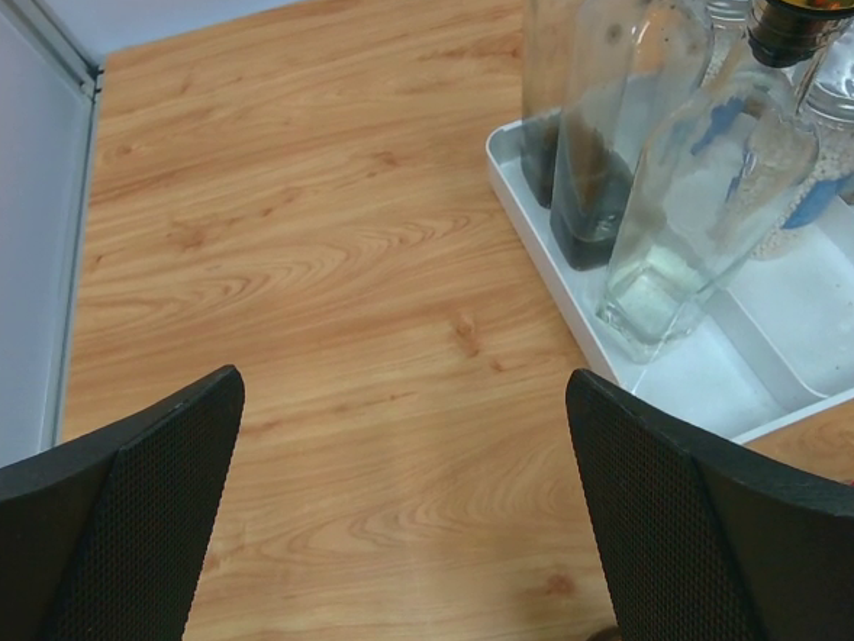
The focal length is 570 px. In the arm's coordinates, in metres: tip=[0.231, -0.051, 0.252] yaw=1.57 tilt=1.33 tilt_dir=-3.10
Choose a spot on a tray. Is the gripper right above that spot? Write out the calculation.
Tray: at (773, 357)
Spot straight below the gripper: (476, 503)
Offset right in the image: about 0.190 m
Offset up in the image: about 0.079 m
Image right, in the arm's axes = (cos(yaw), sin(yaw)) = (cos(1.57), sin(1.57)) = (0.001, 1.000)
Image up, in the arm's axes = (-sin(yaw), cos(yaw)) = (-1.000, 0.001)
Move = offset right * image right + offset up * image up = 0.190 * (0.001, 1.000) + 0.079 * (-1.000, 0.001) = (-0.079, 0.190) m
Goal = tip + move = (0.231, -0.051) + (-0.079, 0.190) = (0.152, 0.139) m
Length of the move = sqrt((-0.079)^2 + 0.190^2) = 0.206 m
Lined up (within 0.02 m)? 0.206 >= 0.02, so no
